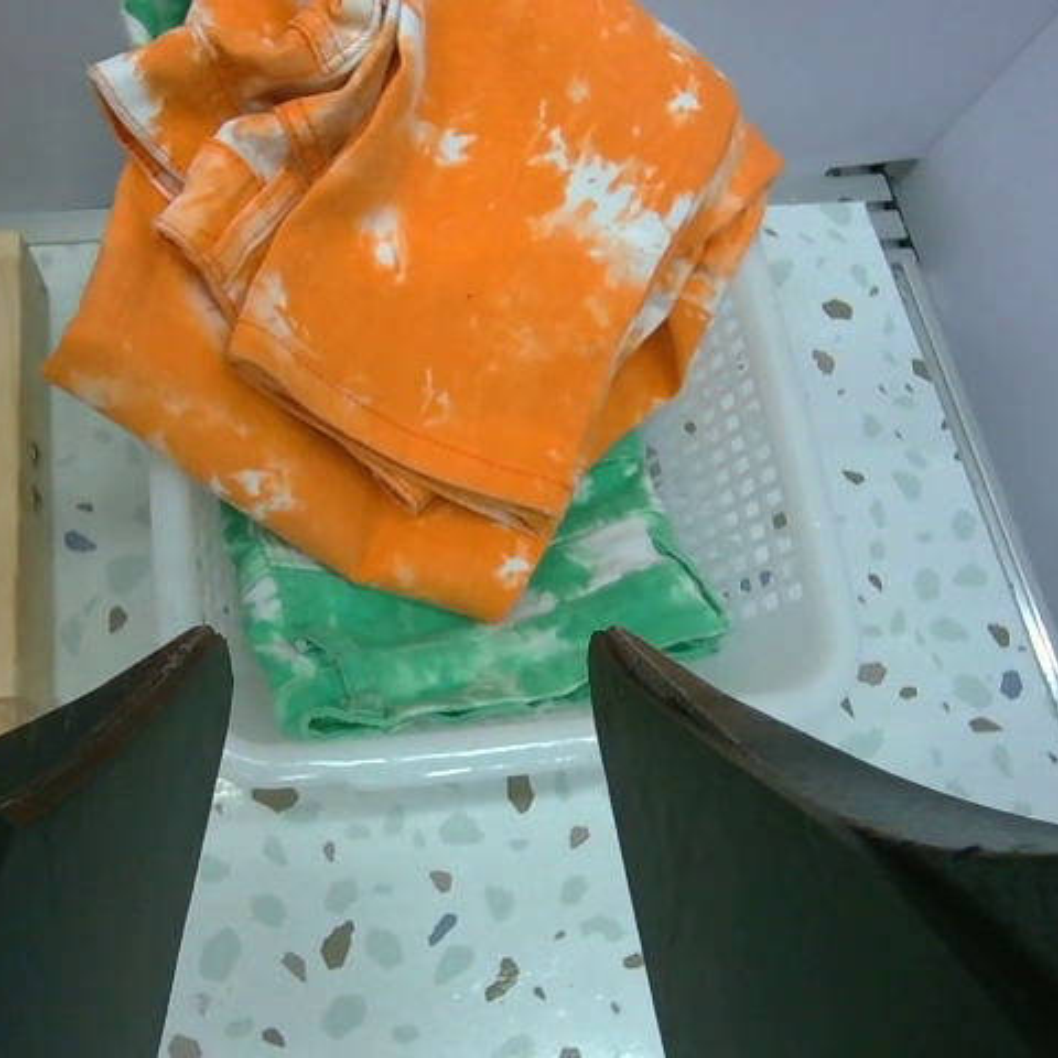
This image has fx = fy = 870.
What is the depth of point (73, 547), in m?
0.41
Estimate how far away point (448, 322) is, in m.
0.35
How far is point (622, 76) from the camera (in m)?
0.34
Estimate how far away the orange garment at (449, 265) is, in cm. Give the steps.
Real size ≈ 26.7 cm
Endpoints: (130, 52), (658, 405)
Size in pixels = √((658 − 130)² + (405 − 52)²) = 635 px
Distance = focal length × real size / size in pixels = 870 × 26.7 / 635 = 36.6 cm
